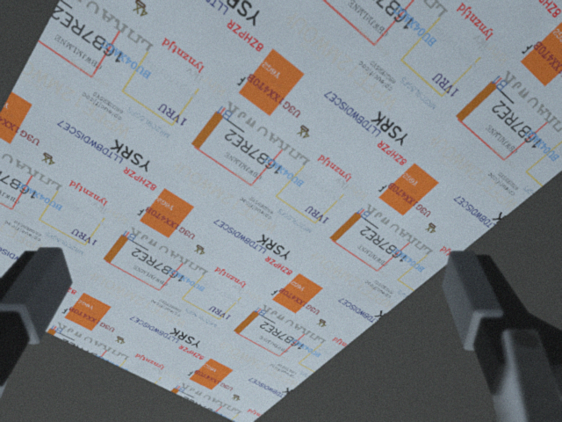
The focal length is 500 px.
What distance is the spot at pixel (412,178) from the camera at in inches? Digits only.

9.1

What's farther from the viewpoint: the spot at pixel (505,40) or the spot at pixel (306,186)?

spot at pixel (306,186)

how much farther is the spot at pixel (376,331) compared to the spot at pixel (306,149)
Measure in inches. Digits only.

2.4

